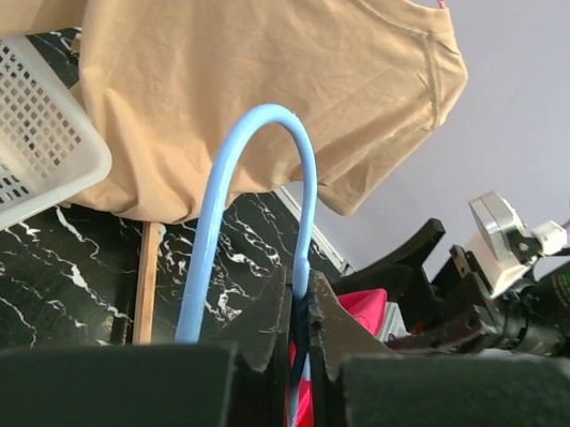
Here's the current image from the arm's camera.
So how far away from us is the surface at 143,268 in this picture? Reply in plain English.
The depth of the surface at 143,268 is 50.9 centimeters.
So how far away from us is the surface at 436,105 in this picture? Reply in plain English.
The depth of the surface at 436,105 is 49.9 centimeters.
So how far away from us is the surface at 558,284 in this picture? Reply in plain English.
The depth of the surface at 558,284 is 32.0 centimeters.
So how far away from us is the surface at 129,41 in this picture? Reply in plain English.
The depth of the surface at 129,41 is 43.3 centimeters.
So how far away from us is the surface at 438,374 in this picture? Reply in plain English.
The depth of the surface at 438,374 is 3.8 centimeters.
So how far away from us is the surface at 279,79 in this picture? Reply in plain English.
The depth of the surface at 279,79 is 47.0 centimeters.
